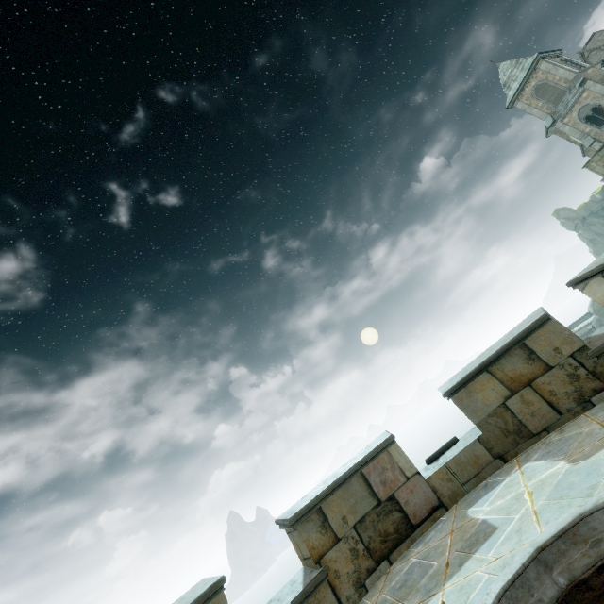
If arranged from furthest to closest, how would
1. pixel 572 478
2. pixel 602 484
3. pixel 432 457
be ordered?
pixel 432 457, pixel 572 478, pixel 602 484

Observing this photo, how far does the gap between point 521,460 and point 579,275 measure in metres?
3.31

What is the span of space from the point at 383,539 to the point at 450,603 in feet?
7.17

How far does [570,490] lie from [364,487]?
9.97 ft

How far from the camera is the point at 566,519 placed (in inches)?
110

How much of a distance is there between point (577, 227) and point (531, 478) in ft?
294

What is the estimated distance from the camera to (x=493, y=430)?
5.33 m

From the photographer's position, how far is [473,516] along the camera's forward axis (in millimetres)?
4305

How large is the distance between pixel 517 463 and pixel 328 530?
3220 mm

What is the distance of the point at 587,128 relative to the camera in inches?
1319

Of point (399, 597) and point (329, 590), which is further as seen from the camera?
point (329, 590)

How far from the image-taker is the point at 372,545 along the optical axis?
194 inches

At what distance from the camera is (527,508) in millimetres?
3537

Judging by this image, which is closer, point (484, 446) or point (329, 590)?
point (329, 590)

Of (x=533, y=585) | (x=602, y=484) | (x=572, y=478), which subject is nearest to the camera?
(x=533, y=585)

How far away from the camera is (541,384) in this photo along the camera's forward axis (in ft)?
16.6

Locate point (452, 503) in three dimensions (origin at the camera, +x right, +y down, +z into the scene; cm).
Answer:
(258, 346, 518)

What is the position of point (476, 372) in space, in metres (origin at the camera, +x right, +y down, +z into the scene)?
(3.19, 1.29, 5.53)

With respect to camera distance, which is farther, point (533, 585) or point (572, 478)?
point (572, 478)

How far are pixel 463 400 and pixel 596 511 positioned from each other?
2.97m

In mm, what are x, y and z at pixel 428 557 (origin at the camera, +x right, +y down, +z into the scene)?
(1755, 3530, 4176)

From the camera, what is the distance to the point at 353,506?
5.22 metres

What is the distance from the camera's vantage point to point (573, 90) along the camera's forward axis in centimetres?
3344
